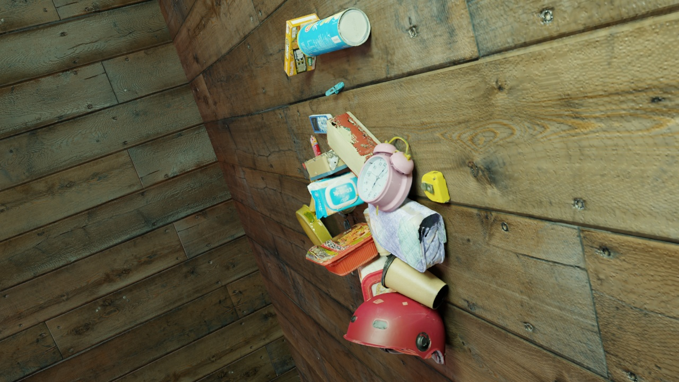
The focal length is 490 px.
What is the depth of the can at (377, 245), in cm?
115.7
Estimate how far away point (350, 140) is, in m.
1.08
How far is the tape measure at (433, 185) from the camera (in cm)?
91.8
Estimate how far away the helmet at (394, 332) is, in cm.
110.6
